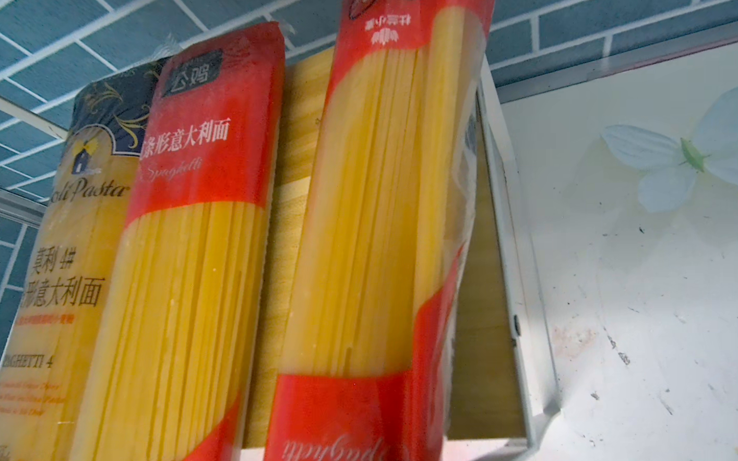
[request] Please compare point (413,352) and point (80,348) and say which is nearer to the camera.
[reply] point (413,352)
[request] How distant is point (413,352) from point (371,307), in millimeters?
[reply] 23
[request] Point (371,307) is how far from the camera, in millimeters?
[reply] 114
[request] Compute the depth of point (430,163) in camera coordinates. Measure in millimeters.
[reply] 117
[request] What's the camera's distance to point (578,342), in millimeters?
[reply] 240
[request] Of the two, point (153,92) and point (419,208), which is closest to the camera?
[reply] point (419,208)
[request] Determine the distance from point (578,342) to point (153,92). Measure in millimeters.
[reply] 314
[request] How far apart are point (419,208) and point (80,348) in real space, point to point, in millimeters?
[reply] 171
